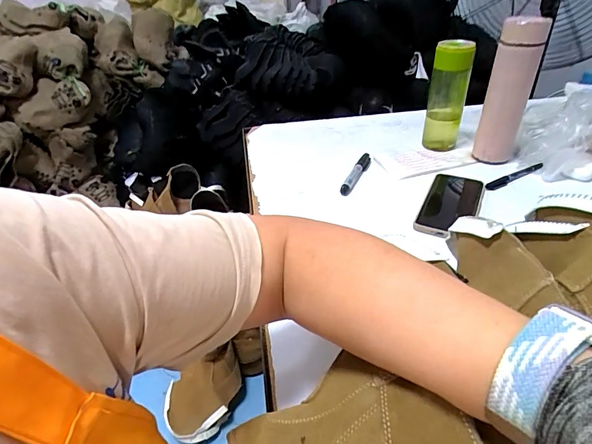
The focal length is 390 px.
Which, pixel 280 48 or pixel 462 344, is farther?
pixel 280 48

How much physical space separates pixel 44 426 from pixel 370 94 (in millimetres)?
1861

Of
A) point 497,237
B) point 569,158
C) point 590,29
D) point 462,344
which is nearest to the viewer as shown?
point 462,344

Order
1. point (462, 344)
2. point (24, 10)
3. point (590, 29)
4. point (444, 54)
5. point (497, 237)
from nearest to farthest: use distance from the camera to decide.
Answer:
point (462, 344) < point (497, 237) < point (444, 54) < point (590, 29) < point (24, 10)

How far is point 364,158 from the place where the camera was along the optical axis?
28.28 inches

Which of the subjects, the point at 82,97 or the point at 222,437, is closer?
the point at 222,437

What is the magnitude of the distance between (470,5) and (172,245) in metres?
1.831

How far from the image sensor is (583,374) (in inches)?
6.43

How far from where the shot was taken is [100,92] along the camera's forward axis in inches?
75.46

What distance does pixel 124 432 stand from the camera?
22.5 cm

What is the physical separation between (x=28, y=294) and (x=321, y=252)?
6.60 inches

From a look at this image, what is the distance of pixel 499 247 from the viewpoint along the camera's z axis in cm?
32.1

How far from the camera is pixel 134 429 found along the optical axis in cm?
23.5

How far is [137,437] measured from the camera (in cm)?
23.6

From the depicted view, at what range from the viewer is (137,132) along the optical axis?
1.707 m

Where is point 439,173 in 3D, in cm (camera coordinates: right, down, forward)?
(25.8, -8.7, 69.6)

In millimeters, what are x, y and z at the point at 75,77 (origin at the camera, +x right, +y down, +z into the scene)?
(-955, -627, 1674)

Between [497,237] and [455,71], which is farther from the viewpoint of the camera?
[455,71]

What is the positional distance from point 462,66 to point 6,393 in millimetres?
788

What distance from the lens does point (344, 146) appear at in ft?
2.863

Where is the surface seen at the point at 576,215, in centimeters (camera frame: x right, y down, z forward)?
(26.5, -0.6, 36.4)

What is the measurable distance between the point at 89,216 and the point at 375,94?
181.5 centimetres

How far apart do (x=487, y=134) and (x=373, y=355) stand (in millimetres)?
611
